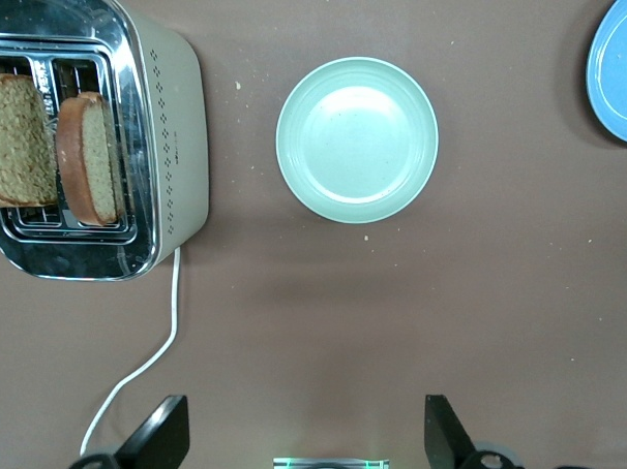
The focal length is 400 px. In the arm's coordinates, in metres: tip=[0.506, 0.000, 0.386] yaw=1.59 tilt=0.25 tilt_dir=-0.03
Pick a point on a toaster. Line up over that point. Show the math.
Toaster: at (76, 45)
Spot straight below the gripper: (328, 202)
Gap right in the image ≈ -0.192 m
Gap up in the image ≈ 0.166 m
Image right, in the arm's axes = (cos(yaw), sin(yaw)) = (cos(1.59), sin(1.59)) = (-0.019, 1.000)
Image up, in the arm's axes = (-sin(yaw), cos(yaw)) = (-1.000, -0.019)
Move = gap right × image right + gap up × image up = -0.192 × (-0.019, 1.000) + 0.166 × (-1.000, -0.019) = (-0.162, -0.195) m
New position = tip + move = (0.506, 0.000) + (-0.162, -0.195) = (0.344, -0.195) m
Length of the move = √((-0.162)² + (-0.195)²) = 0.254 m
Lined up already (within 0.02 m)? 0.254 ≥ 0.02, so no
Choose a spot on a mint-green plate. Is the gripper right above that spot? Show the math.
Mint-green plate: at (356, 138)
Spot straight below the gripper: (328, 202)
Gap right in the image ≈ 0.037 m
Gap up in the image ≈ 0.078 m
Image right, in the arm's axes = (cos(yaw), sin(yaw)) = (cos(1.59), sin(1.59)) = (-0.019, 1.000)
Image up, in the arm's axes = (-sin(yaw), cos(yaw)) = (-1.000, -0.019)
Move = gap right × image right + gap up × image up = 0.037 × (-0.019, 1.000) + 0.078 × (-1.000, -0.019) = (-0.079, 0.036) m
New position = tip + move = (0.506, 0.000) + (-0.079, 0.036) = (0.427, 0.036) m
Length of the move = √((-0.079)² + 0.036²) = 0.087 m
Lined up (within 0.02 m)? 0.087 ≥ 0.02, so no
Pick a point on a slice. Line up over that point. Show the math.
Slice: at (27, 164)
Spot straight below the gripper: (328, 202)
Gap right in the image ≈ -0.252 m
Gap up in the image ≈ 0.075 m
Image right, in the arm's axes = (cos(yaw), sin(yaw)) = (cos(1.59), sin(1.59)) = (-0.019, 1.000)
Image up, in the arm's axes = (-sin(yaw), cos(yaw)) = (-1.000, -0.019)
Move = gap right × image right + gap up × image up = -0.252 × (-0.019, 1.000) + 0.075 × (-1.000, -0.019) = (-0.070, -0.253) m
New position = tip + move = (0.506, 0.000) + (-0.070, -0.253) = (0.436, -0.253) m
Length of the move = √((-0.070)² + (-0.253)²) = 0.263 m
Lined up already (within 0.02 m)? 0.263 ≥ 0.02, so no
